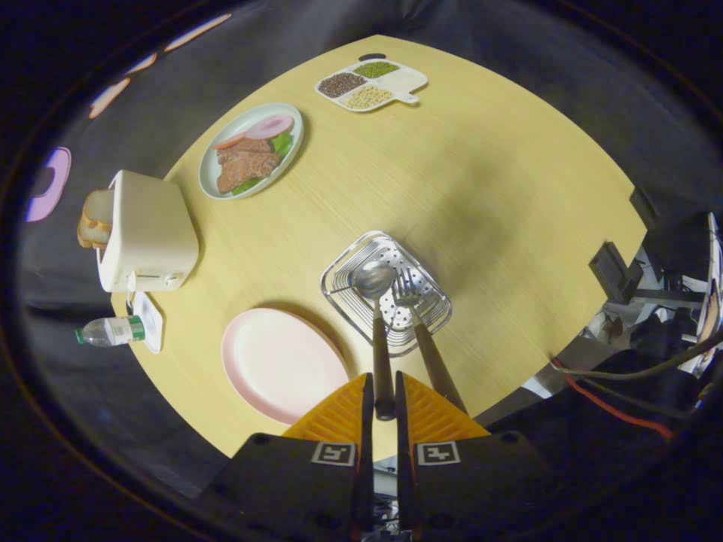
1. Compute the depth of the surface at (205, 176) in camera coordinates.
About 32.7 cm from the camera.
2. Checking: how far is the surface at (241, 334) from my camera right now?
Maybe 31.3 cm.
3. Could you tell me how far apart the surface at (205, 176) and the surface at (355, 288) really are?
~33.4 cm
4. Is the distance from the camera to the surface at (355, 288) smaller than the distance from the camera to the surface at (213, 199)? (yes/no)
yes
